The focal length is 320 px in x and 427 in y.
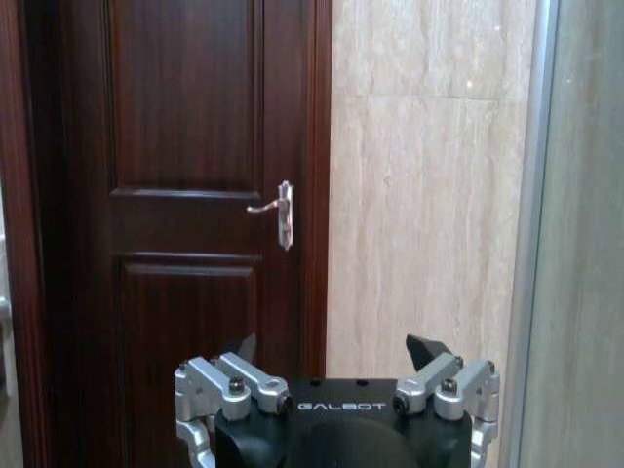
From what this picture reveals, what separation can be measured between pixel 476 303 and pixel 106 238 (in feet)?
3.404

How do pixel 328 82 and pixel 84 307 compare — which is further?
pixel 84 307

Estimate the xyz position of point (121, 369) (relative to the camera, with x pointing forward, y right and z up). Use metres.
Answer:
(0.959, -0.592, -0.299)

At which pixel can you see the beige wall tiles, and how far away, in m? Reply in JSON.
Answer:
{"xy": [424, 195], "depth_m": 0.806}

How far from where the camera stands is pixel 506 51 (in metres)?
0.773

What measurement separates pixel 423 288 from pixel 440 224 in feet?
0.425

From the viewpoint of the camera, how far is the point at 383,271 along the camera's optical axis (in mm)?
824

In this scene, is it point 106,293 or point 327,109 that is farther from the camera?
point 106,293

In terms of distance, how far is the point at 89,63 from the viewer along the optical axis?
870 mm

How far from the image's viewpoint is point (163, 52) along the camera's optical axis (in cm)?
87.3

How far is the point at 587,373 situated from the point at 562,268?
0.560ft

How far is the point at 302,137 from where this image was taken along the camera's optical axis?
814mm

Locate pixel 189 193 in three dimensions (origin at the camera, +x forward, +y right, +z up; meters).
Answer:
(0.908, -0.362, 0.096)

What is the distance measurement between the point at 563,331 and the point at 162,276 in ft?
3.383

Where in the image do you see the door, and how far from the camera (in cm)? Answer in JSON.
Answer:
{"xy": [185, 195], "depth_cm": 90.8}

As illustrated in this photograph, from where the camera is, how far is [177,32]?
0.870m

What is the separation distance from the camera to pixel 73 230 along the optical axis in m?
0.905

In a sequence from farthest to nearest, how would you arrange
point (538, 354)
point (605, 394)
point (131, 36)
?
point (131, 36) > point (538, 354) > point (605, 394)

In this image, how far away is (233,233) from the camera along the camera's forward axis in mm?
921
